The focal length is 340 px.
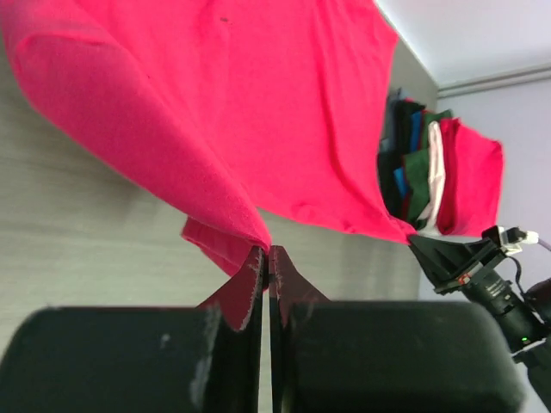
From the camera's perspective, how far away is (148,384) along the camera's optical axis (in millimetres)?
29

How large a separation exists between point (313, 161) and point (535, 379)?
0.39m

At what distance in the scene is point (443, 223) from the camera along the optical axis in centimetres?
58.3

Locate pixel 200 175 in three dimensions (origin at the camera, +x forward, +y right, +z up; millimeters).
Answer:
(187, -42, 18)

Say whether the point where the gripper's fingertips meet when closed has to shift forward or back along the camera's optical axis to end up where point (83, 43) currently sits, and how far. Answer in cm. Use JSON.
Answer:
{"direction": "forward", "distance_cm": 4.9}

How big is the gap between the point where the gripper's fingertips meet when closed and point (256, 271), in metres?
0.04

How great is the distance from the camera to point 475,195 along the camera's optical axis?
0.63m

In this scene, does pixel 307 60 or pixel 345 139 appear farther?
pixel 345 139

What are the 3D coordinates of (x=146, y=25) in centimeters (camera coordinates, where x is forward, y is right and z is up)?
(27.4, -10.6, 15.0)

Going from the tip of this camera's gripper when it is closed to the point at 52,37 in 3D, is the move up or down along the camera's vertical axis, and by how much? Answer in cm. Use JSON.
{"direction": "up", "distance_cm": 11.8}

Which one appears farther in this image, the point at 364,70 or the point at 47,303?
the point at 364,70

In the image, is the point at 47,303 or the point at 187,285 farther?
the point at 187,285

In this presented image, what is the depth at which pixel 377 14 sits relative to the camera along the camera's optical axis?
0.56 meters

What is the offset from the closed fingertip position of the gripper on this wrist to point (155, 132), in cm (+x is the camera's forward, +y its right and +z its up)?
(4.3, -6.6, 6.2)

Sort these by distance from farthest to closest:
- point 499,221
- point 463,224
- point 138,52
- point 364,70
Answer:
point 499,221 → point 463,224 → point 364,70 → point 138,52

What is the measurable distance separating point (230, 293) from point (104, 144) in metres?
0.15

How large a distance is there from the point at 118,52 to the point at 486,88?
89.4cm

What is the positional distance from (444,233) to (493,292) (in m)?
0.14

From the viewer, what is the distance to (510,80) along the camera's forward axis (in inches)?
30.88

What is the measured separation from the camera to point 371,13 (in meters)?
0.55

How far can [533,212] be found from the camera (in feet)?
2.37

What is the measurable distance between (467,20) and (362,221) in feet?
1.56

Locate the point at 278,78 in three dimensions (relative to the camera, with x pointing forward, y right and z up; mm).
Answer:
(393, 3, 151)

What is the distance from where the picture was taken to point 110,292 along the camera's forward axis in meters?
0.28

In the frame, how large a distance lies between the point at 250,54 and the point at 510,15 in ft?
1.83

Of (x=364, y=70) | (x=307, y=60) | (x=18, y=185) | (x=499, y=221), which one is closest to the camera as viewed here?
(x=18, y=185)

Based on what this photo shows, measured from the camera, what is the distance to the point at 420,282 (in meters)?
0.80
